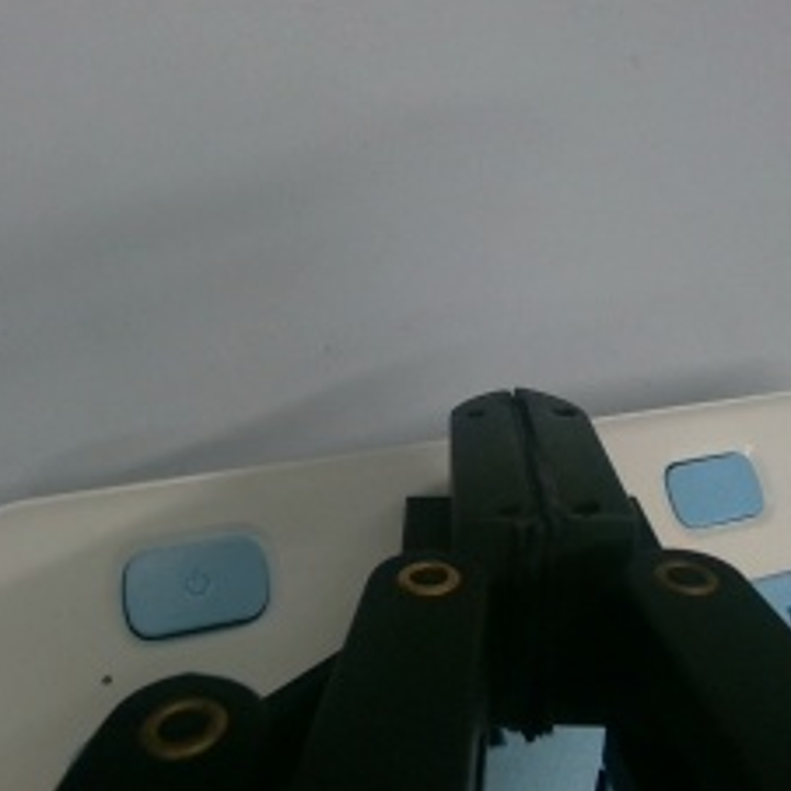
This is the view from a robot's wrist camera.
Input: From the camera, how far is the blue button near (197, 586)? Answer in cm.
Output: 10.1
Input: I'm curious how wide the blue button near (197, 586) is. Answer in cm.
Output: 1.1
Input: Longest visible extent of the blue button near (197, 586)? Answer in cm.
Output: 1.8
